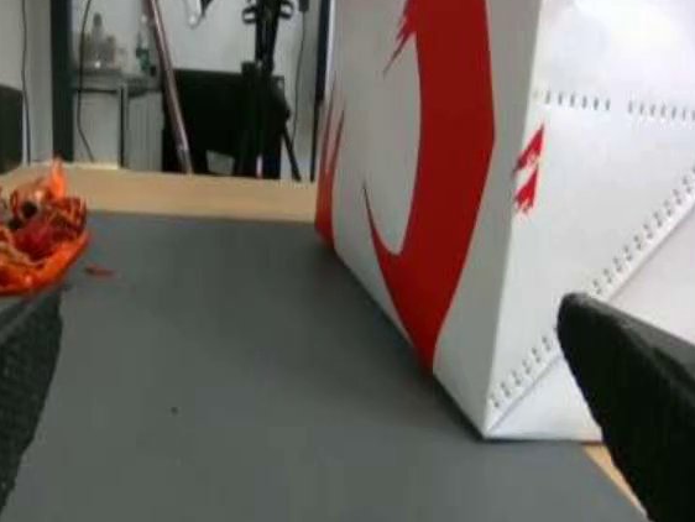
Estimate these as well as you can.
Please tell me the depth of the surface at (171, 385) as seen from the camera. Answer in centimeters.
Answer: 24 centimeters
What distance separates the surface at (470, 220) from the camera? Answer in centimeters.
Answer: 24 centimeters
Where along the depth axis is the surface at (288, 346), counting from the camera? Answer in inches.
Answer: 11 inches
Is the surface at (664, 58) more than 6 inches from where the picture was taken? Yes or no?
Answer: yes
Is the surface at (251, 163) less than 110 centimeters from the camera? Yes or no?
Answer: no
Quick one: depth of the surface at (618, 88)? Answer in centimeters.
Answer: 22 centimeters
